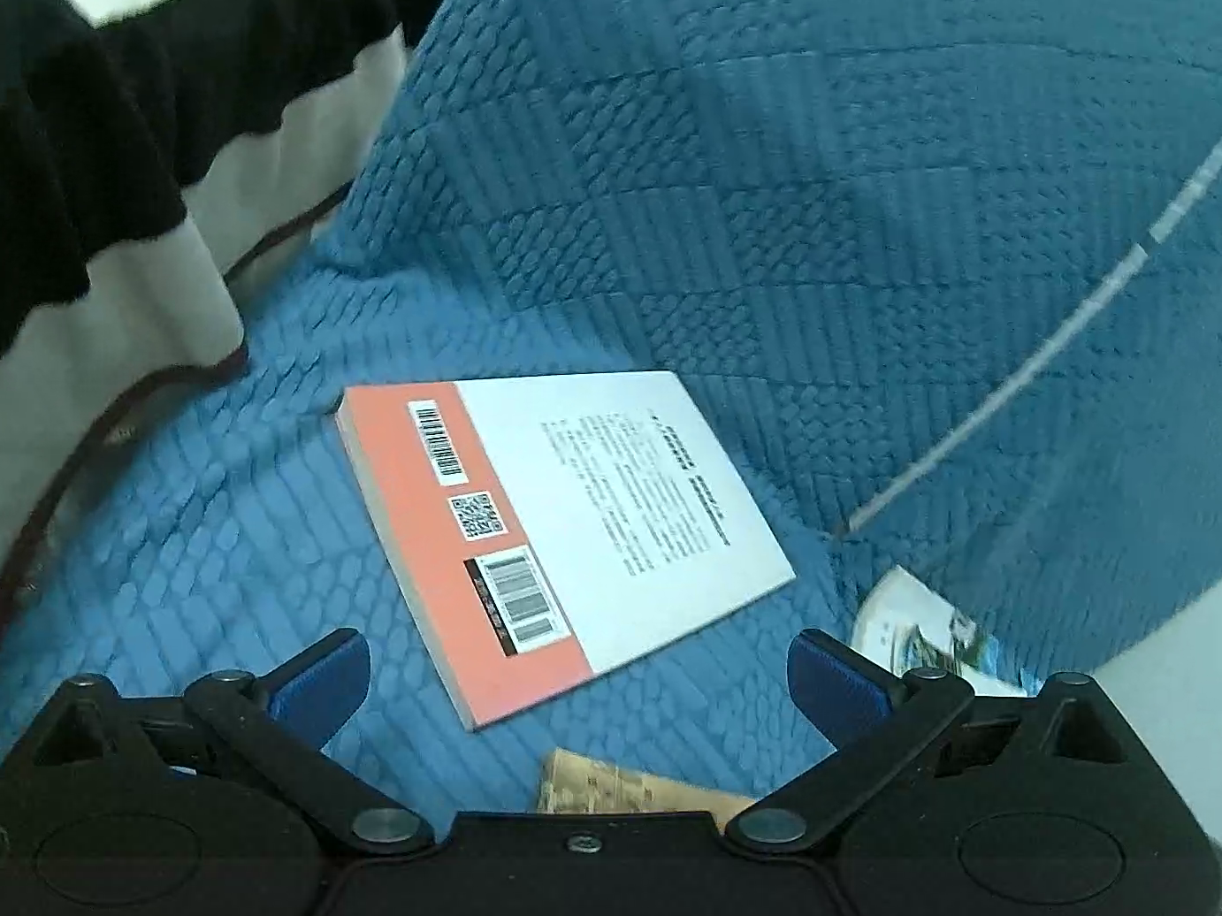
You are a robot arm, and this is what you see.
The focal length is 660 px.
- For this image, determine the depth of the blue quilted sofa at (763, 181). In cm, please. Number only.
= 29.7
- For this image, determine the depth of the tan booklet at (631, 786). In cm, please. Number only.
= 24.1
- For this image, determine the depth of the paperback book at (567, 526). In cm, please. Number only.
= 29.6
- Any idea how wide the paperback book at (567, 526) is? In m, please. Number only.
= 0.148
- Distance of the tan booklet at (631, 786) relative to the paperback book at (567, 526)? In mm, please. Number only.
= 118
